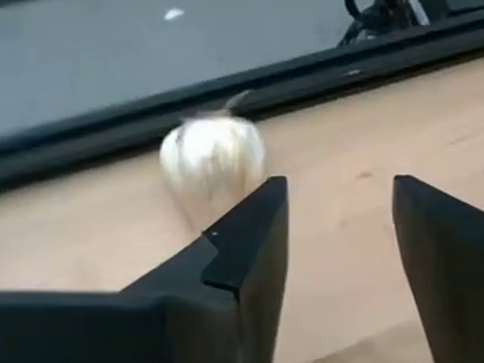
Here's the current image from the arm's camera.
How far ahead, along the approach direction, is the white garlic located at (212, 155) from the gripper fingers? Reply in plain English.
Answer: Along the gripper's pointing direction, the white garlic located at (212, 155) lies ahead of the fingertips by 2.4 in.
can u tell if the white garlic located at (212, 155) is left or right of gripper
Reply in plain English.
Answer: In this image, the white garlic located at (212, 155) sits on the gripper's left.
